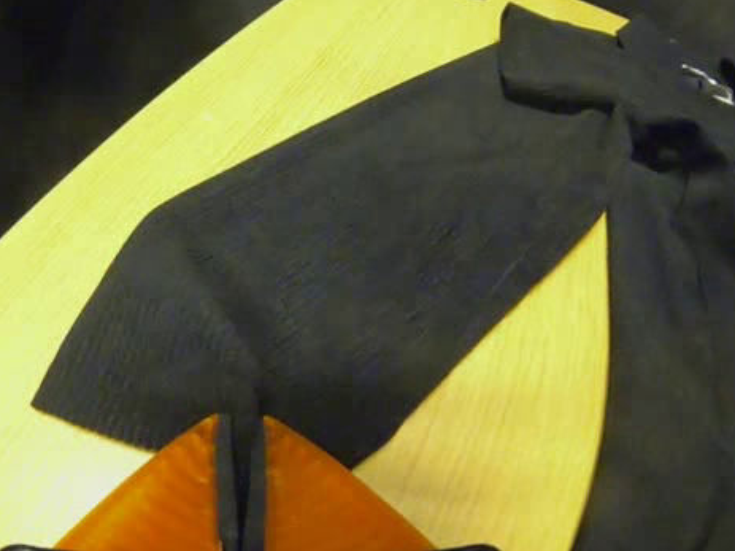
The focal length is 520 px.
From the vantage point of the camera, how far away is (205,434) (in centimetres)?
12.3

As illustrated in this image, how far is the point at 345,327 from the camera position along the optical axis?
0.547 ft

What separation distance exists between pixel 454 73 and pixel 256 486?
10.70 inches

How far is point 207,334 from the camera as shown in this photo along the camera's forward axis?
0.488 feet

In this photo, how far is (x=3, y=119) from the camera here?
0.413 meters

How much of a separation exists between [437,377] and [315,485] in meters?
0.067

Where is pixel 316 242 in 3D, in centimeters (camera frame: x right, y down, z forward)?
(-1.9, -1.4, 18.4)

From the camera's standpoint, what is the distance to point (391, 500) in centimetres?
13.5

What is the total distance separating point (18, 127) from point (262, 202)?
0.458 metres

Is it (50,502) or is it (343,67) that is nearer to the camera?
(50,502)

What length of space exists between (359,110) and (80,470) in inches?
8.33

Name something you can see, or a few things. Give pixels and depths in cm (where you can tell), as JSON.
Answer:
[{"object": "collar", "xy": [670, 92]}, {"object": "black buttoned jacket", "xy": [726, 337]}, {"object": "wooden table", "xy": [505, 432], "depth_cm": 15.7}]

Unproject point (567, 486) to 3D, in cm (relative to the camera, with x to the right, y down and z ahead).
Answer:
(7.2, 8.2, 14.9)

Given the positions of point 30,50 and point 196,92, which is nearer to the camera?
point 196,92

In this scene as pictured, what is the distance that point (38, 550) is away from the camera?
0.061m

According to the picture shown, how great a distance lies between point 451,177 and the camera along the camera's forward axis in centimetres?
22.0

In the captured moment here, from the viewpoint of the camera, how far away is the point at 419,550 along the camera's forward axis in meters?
0.088

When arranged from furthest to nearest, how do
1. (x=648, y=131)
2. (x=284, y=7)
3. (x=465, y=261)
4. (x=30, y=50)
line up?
(x=30, y=50)
(x=284, y=7)
(x=648, y=131)
(x=465, y=261)
